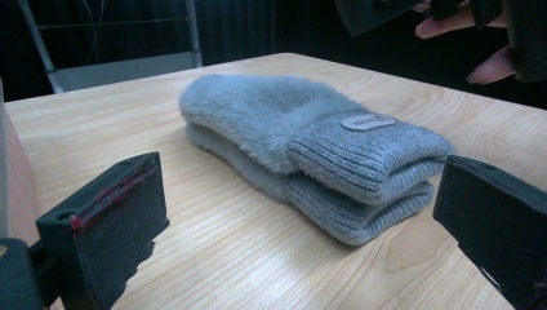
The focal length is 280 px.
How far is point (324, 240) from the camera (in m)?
0.171
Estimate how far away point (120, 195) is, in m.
0.067
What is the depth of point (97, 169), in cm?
23.8
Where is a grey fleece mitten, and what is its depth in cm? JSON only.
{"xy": [280, 114], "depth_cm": 19.7}
